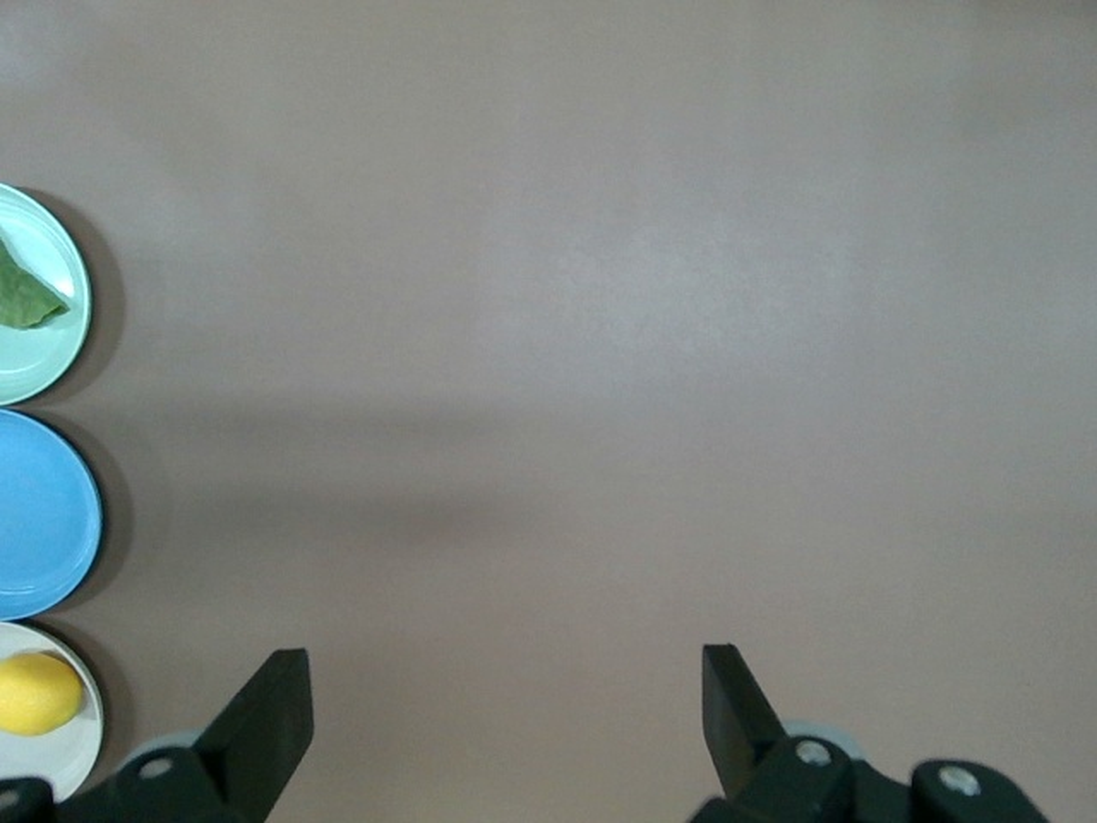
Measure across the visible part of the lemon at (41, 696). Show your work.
True span: about 7.1 cm
Edge pixels: (41, 654), (41, 734)
Apparent span = 734 - 654 = 80 px
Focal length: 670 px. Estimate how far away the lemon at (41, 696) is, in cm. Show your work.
Depth = focal length * true span / apparent span = 670 * 7.1 / 80 = 59.5 cm
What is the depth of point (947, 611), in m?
0.627
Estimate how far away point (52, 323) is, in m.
0.591
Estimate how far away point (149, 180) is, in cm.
58.8
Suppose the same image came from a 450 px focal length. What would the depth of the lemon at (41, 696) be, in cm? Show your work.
Depth = focal length * true span / apparent span = 450 * 7.1 / 80 = 39.9 cm
